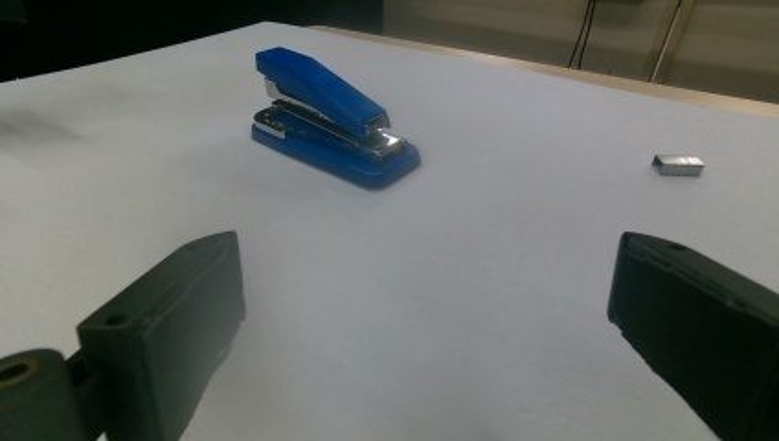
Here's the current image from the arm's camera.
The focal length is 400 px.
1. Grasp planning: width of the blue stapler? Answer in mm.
Close to 56 mm.
